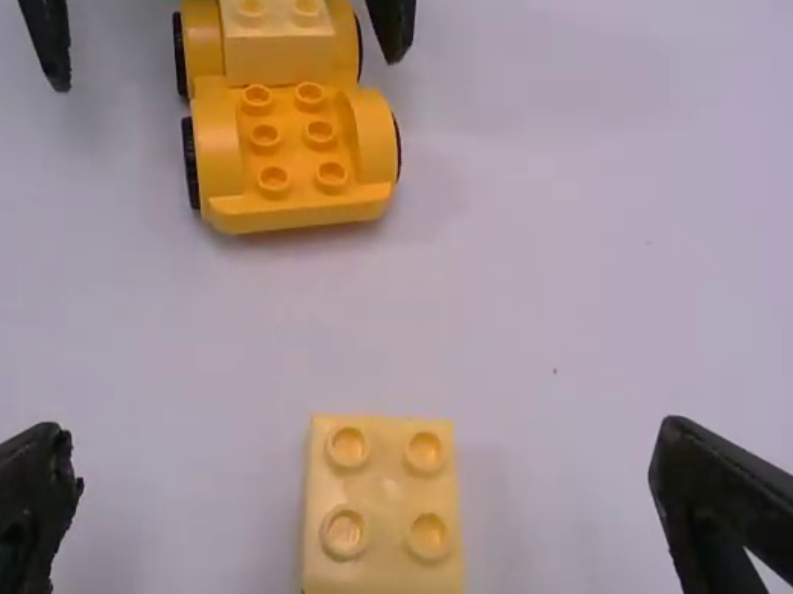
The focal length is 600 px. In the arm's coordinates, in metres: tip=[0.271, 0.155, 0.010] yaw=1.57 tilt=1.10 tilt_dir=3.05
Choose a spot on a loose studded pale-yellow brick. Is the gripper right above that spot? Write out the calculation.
Loose studded pale-yellow brick: pixel (386, 511)
Going straight down, the gripper lands at: (336, 504)
Offset right in the picture ≈ 0.010 m
Offset up in the picture ≈ -0.001 m
Picture right, in the arm's axes = (cos(yaw), sin(yaw)) = (cos(1.57), sin(1.57)) = (0.001, 1.000)
Picture up, in the arm's axes = (-sin(yaw), cos(yaw)) = (-1.000, 0.001)
Move = offset right × picture right + offset up × picture up = 0.010 × (0.001, 1.000) + (-0.001) × (-1.000, 0.001) = (0.001, 0.010) m
New position = tip + move = (0.271, 0.155) + (0.001, 0.010) = (0.272, 0.165) m
Length of the move = √(0.001² + 0.010²) = 0.010 m
Lined up (within 0.02 m)? 0.010 < 0.02, so yes
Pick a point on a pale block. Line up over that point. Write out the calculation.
Pale block: pixel (278, 46)
Going straight down, the gripper lands at: (336, 504)
Offset right in the picture ≈ -0.022 m
Offset up in the picture ≈ 0.120 m
Picture right, in the arm's axes = (cos(yaw), sin(yaw)) = (cos(1.57), sin(1.57)) = (0.001, 1.000)
Picture up, in the arm's axes = (-sin(yaw), cos(yaw)) = (-1.000, 0.001)
Move = offset right × picture right + offset up × picture up = -0.022 × (0.001, 1.000) + 0.120 × (-1.000, 0.001) = (-0.120, -0.022) m
New position = tip + move = (0.271, 0.155) + (-0.120, -0.022) = (0.151, 0.133) m
Length of the move = √((-0.120)² + (-0.022)²) = 0.122 m
Lined up before the move (within 0.02 m)? 0.122 ≥ 0.02, so no
